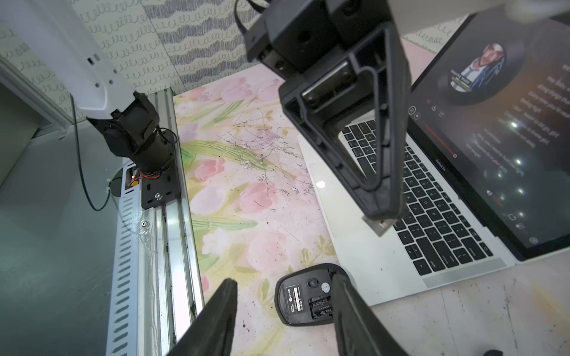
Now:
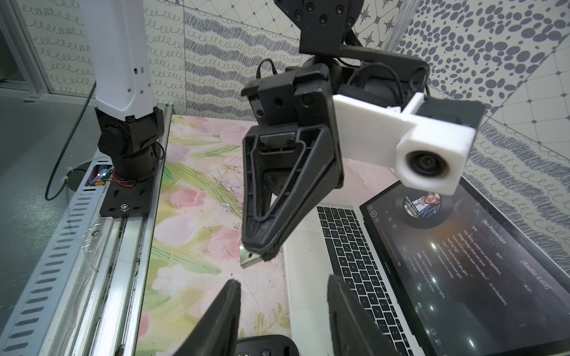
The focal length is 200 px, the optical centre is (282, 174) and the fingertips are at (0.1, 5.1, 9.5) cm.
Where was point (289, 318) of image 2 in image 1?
[333, 246]
